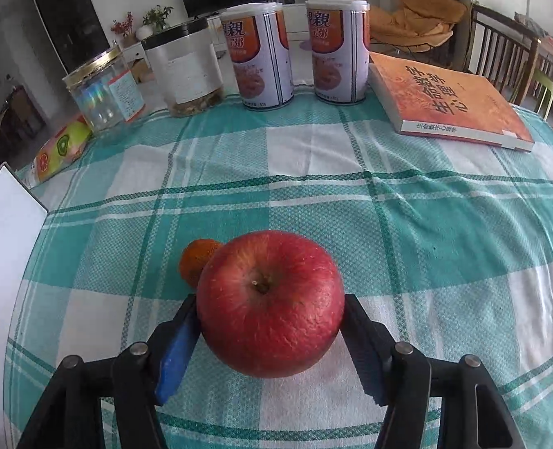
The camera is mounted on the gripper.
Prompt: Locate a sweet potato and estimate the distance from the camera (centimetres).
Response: no sweet potato in view

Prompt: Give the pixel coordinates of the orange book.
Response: (x=450, y=99)

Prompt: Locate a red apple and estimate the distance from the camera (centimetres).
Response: (x=270, y=304), 8.8 centimetres

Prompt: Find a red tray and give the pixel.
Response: not in view

